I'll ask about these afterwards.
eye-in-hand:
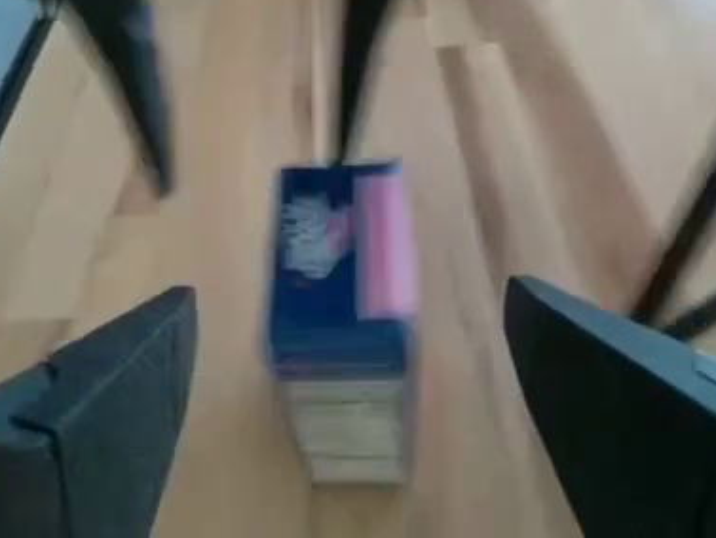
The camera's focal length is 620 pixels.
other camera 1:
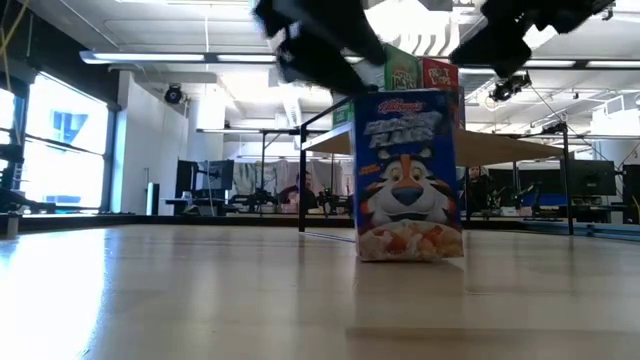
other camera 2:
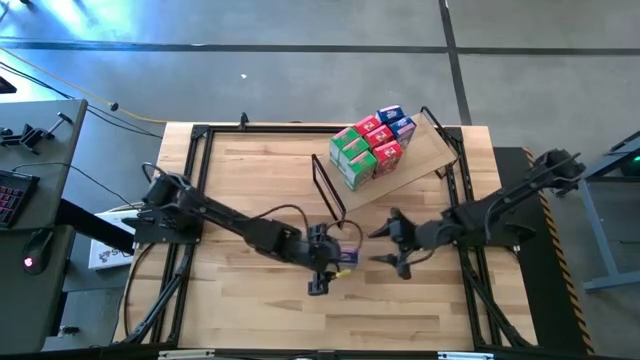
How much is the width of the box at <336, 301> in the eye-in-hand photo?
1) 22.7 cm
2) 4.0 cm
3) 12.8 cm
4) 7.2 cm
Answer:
2) 4.0 cm
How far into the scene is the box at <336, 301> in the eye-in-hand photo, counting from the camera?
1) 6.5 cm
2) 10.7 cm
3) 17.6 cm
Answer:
3) 17.6 cm
